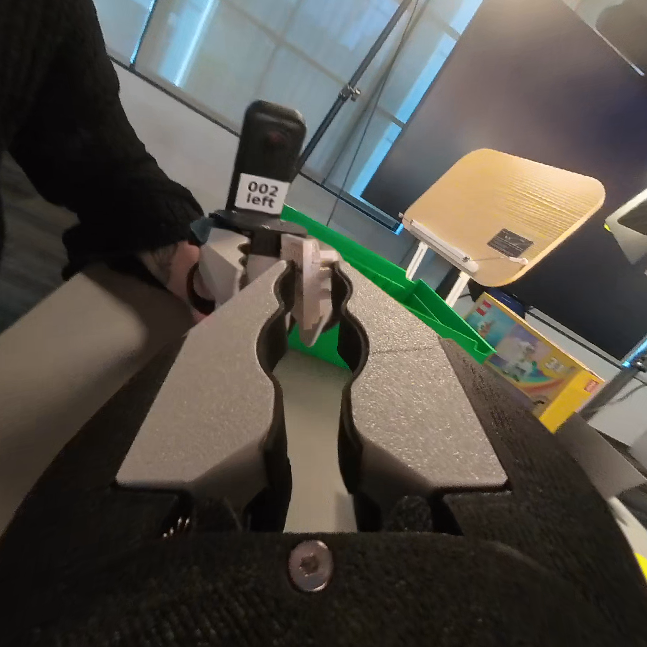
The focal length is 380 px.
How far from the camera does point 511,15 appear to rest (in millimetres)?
1355

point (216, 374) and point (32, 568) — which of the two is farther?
point (216, 374)

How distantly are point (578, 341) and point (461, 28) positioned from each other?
2.962m

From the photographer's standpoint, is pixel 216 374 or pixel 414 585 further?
pixel 216 374

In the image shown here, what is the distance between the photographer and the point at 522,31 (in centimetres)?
138.0

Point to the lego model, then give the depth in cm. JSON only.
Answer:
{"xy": [312, 286], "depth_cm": 13.5}

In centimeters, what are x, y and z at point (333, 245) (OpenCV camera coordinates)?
(1.4, -12.0, 57.2)

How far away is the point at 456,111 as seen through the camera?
1490mm

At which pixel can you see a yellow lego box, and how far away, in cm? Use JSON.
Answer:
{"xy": [535, 365], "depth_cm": 48.9}

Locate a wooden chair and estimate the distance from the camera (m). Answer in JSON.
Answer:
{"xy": [501, 212], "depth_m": 0.688}

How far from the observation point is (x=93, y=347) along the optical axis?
260 mm

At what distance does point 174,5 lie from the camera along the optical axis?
92.75 inches

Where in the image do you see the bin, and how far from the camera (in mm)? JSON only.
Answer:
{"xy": [402, 286], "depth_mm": 626}

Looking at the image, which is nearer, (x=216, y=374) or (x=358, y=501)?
(x=216, y=374)

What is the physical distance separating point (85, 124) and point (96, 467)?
371mm

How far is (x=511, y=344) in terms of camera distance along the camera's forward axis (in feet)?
1.728

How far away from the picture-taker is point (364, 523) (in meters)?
0.261

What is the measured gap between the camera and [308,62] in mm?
2583

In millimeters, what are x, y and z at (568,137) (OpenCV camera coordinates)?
(1016, -777, 1571)

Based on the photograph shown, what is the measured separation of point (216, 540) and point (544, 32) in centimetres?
193.9

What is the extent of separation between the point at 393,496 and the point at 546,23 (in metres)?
1.923
